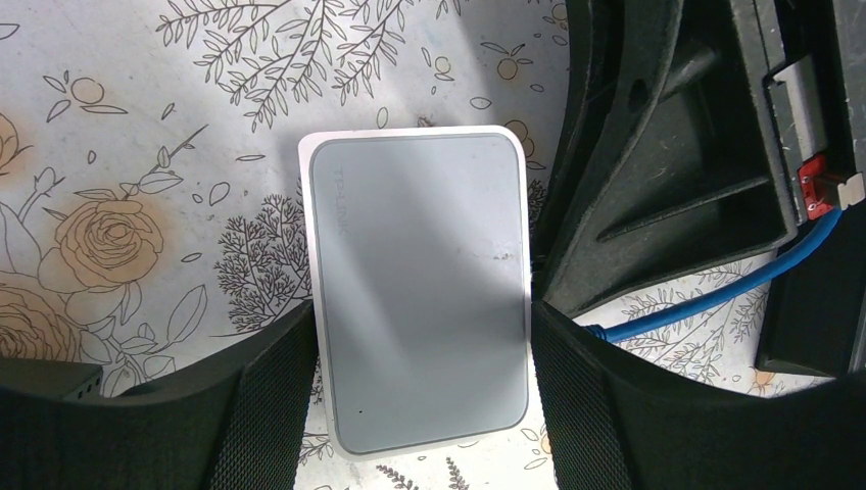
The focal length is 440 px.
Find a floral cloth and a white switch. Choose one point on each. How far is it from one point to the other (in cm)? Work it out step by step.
Floral cloth: at (154, 102), depth ≈ 13.1 cm
White switch: at (419, 265), depth ≈ 13.6 cm
Gap across the image ≈ 9.4 cm
Depth gap = 13.6 - 13.1 = 0.5 cm
Distance = √(gap across the image² + depth gap²) = √(9.4² + 0.5²) = 9.4 cm
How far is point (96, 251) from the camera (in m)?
0.13
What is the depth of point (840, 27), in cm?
10.0
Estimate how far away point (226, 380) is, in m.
0.08
